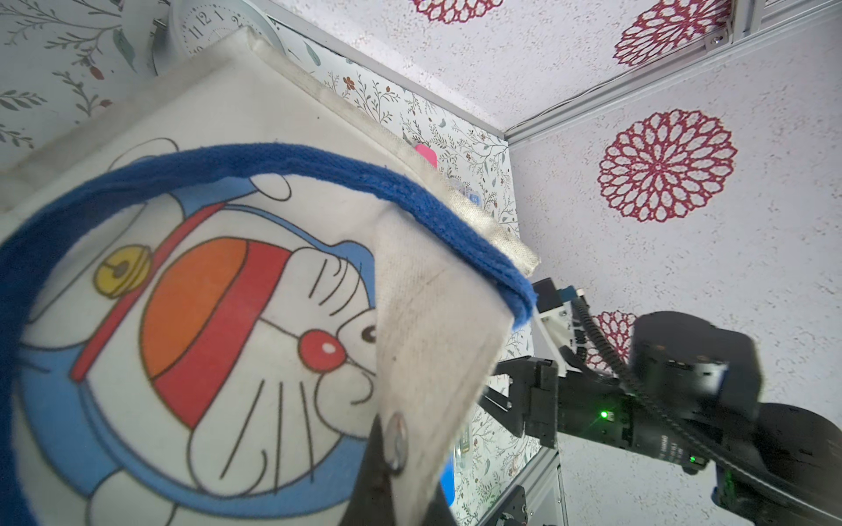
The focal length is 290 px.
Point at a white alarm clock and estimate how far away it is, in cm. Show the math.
Location: (200, 20)
Endpoints: (154, 39), (266, 18)
Size in pixels = √((266 − 154)² + (39 − 18)²) = 114 px
Real size ≈ 9.9 cm
Depth = focal length × real size ÷ size in pixels = 290 × 9.9 ÷ 114 = 25.2 cm
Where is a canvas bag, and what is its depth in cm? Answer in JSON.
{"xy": [290, 344], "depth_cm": 12.6}
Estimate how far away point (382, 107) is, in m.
0.455
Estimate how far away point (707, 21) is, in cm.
50.5
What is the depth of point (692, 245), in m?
0.574
